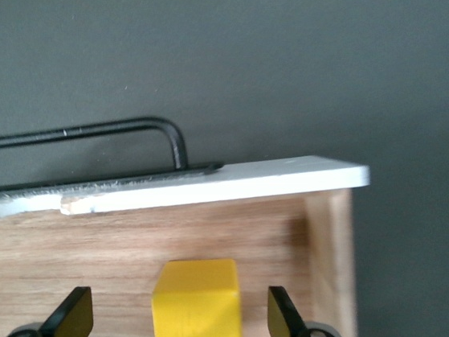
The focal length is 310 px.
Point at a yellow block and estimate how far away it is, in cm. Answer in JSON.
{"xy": [196, 293], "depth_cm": 16.6}
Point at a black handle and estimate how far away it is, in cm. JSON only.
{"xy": [139, 123], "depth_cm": 17.1}
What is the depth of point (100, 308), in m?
0.23
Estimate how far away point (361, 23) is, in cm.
28.2
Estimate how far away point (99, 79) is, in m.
0.31
